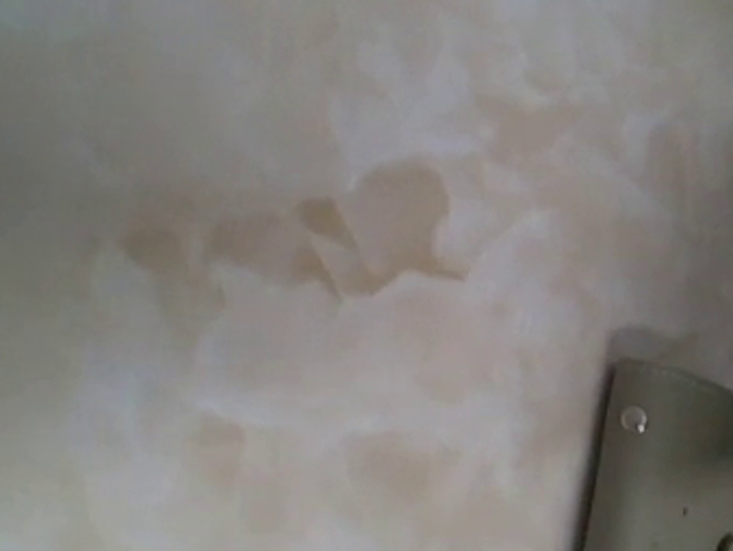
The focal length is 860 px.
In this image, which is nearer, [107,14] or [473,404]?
[107,14]

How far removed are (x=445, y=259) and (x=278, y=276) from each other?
4.4 centimetres

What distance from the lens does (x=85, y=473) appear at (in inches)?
5.60

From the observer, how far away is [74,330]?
142 millimetres

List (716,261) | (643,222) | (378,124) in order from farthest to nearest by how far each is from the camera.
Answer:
1. (716,261)
2. (643,222)
3. (378,124)

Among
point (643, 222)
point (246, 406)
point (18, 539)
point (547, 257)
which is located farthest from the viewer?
point (643, 222)

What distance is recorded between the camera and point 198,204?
15.6 cm

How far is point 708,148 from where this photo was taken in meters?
0.26

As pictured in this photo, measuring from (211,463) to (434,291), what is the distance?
0.06 meters

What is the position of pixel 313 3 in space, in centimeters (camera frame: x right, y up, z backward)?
(-1.1, 5.4, -17.3)

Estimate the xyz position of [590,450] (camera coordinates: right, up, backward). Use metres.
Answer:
(0.059, -0.046, -0.222)

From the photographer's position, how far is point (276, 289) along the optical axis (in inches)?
6.53

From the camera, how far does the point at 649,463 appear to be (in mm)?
211

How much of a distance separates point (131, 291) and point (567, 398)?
11.8cm

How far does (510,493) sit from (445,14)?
0.372 ft

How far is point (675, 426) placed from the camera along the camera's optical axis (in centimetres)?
21.9

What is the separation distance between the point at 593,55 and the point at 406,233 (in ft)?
0.27

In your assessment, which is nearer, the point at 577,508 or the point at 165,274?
the point at 165,274

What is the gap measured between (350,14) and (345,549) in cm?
11.0

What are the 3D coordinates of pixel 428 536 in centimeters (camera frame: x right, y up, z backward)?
(1.4, -5.8, -18.7)

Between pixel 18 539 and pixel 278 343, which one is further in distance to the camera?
pixel 278 343

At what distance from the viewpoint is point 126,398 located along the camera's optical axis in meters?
0.15

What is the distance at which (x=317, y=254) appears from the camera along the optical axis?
172 mm
